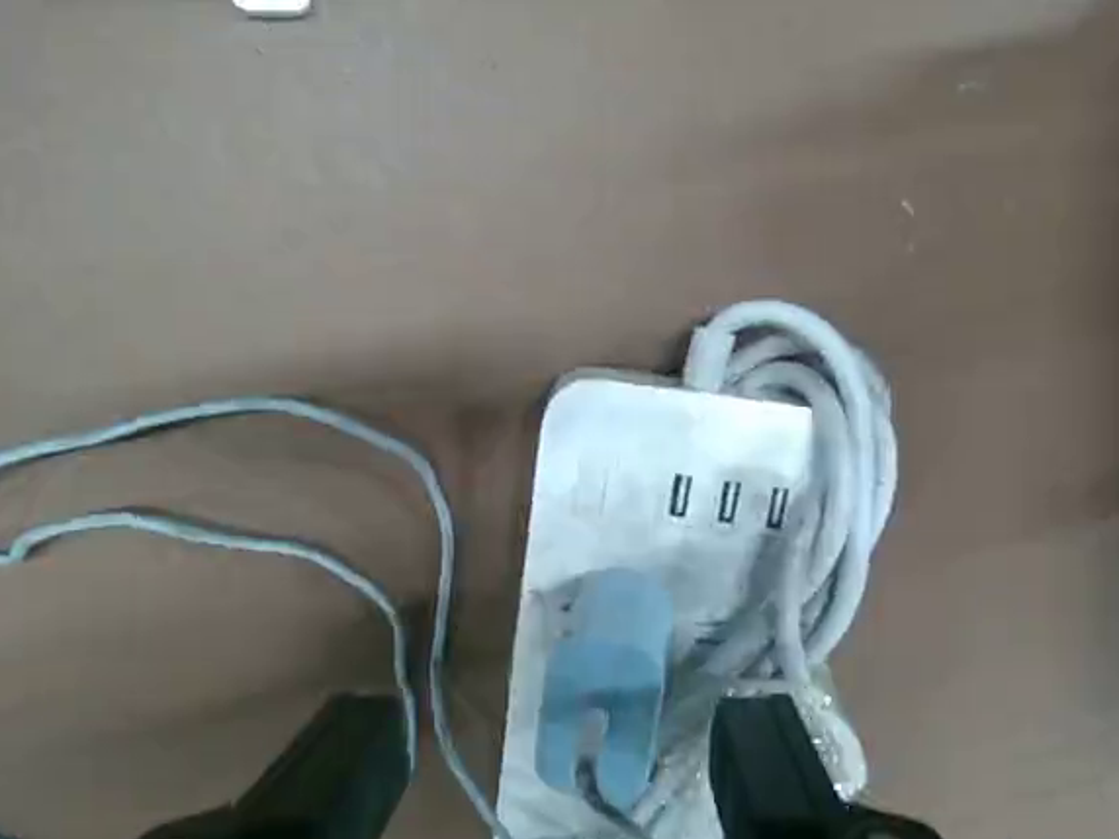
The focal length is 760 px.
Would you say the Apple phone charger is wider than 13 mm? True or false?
True.

